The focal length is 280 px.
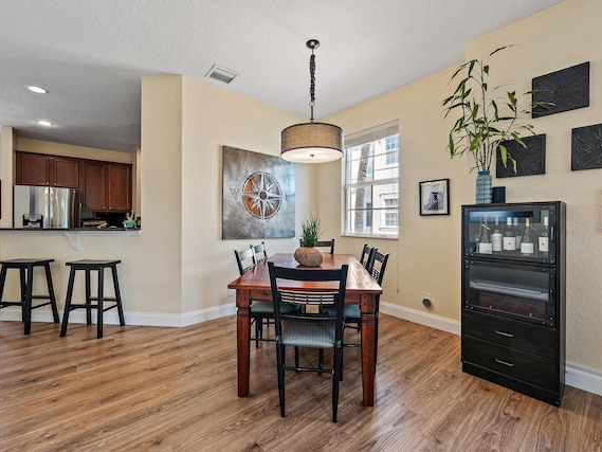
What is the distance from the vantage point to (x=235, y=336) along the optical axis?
2902mm

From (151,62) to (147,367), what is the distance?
2.89 m

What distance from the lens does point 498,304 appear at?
6.84 feet

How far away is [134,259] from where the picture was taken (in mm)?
3159

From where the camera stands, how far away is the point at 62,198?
5231 millimetres

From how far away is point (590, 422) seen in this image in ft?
5.46

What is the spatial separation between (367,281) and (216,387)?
129 cm

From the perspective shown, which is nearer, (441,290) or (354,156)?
(441,290)

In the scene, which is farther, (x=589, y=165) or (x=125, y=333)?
(x=125, y=333)

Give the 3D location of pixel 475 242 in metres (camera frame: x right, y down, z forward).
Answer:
(1.35, 0.13, 2.21)

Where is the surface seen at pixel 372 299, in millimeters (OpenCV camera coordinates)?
(443, 452, 1751)

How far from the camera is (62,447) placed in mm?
1400

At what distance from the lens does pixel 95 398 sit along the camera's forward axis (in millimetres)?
1807

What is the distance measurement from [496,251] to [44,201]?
6742 millimetres

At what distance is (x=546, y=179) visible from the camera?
217cm

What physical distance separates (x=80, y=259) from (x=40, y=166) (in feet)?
11.8

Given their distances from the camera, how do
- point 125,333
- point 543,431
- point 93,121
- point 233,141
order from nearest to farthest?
point 543,431
point 125,333
point 233,141
point 93,121

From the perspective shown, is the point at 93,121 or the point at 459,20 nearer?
the point at 459,20

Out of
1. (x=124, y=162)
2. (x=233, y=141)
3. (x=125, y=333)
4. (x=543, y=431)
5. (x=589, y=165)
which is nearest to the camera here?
(x=543, y=431)

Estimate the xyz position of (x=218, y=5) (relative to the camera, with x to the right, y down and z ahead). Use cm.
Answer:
(-62, -166, 211)

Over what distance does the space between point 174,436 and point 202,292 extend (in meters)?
1.91

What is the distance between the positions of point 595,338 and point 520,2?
246cm

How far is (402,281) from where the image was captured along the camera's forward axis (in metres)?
3.46
